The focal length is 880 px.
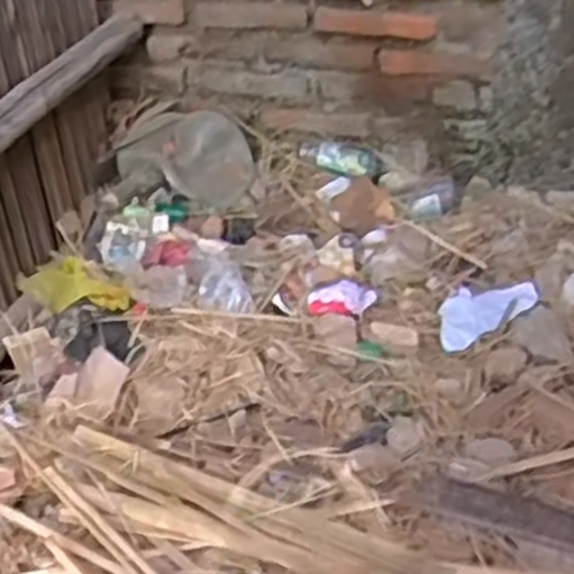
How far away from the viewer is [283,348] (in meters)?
1.310

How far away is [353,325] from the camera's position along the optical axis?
4.403 feet

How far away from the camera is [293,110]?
174.9 cm

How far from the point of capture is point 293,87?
1721 mm

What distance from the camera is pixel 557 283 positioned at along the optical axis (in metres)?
1.408

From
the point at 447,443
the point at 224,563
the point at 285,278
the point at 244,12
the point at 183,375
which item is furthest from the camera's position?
the point at 244,12

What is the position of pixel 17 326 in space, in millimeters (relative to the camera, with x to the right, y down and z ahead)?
(-414, 60, 1329)

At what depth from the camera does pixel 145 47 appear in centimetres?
176.7

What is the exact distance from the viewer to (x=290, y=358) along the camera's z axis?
129.9 cm

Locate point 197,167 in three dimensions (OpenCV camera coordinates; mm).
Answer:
(-170, -223, 1674)

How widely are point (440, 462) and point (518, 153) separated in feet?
2.360

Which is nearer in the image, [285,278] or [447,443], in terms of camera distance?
[447,443]

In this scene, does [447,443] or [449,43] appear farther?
[449,43]

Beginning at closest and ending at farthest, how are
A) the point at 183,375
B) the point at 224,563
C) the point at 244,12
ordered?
the point at 224,563 < the point at 183,375 < the point at 244,12

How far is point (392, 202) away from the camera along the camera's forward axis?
1.589m

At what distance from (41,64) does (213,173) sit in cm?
38.0

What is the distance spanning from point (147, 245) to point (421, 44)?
599 mm

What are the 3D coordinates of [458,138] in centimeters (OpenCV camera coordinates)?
(31.2, -26.9, 166.6)

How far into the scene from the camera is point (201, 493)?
106.8 centimetres

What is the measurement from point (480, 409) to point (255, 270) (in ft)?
1.487

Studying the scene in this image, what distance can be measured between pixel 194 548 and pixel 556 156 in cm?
102.2

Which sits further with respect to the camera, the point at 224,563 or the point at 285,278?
the point at 285,278

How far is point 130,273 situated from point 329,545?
58.6 centimetres
